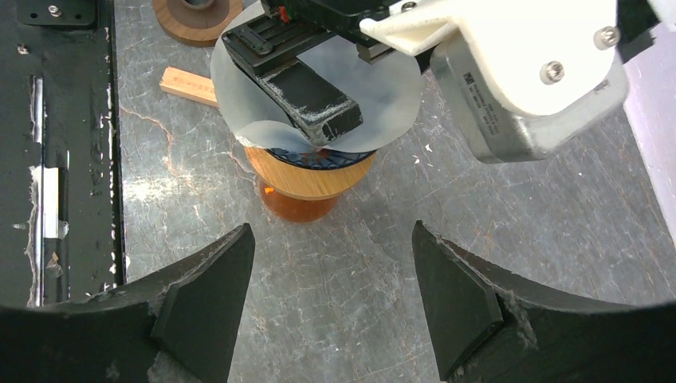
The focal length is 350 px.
Q: In this picture, how far from the camera is the surface at (68, 228)? Use cm.
A: roughly 32.9 cm
Q: Quick one: the surface at (657, 272) or the surface at (310, 297), which is farther out from the camera?
A: the surface at (657, 272)
Q: I want to know how far the surface at (46, 234) is from the surface at (657, 272). Use cm.
A: roughly 73.5 cm
Q: Estimate the true distance between the surface at (310, 297) and the surface at (171, 250). Use cm.
A: roughly 14.9 cm
